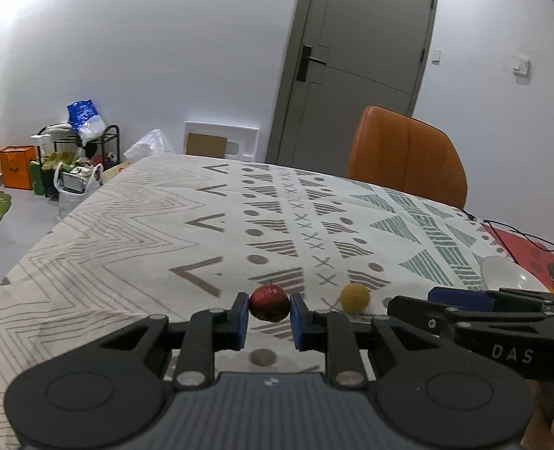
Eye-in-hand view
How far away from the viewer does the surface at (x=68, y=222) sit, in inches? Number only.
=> 9.2
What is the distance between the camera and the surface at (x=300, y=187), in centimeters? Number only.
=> 41.5
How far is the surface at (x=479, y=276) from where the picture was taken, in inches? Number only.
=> 11.9
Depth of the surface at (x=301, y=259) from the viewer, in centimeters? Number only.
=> 25.7
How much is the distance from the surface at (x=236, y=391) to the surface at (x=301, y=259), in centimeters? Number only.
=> 20.6
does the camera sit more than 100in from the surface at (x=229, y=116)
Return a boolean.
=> false
